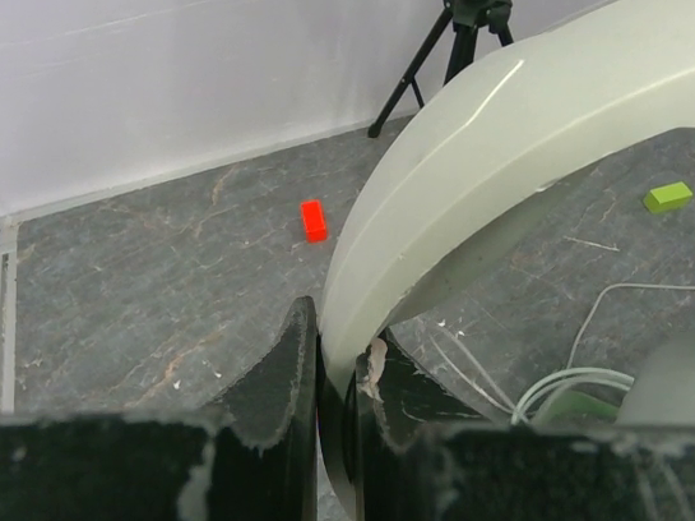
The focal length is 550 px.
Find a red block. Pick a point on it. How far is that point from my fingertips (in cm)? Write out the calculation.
Where the fingertips would meet: at (338, 310), depth ≈ 14.9 cm
Red block: at (315, 230), depth ≈ 71.8 cm
Ahead = object depth − fingertip depth = 71.8 − 14.9 = 56.9 cm
Right of the fingertips ≈ -3.7 cm
Down from the fingertips ≈ -3.3 cm
Total distance = √(ahead² + right² + down²) = √(56.9² + (-3.7)² + (-3.3)²) = 57.1 cm
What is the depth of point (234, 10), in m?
0.680
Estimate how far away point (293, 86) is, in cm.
79.3
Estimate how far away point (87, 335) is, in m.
0.671
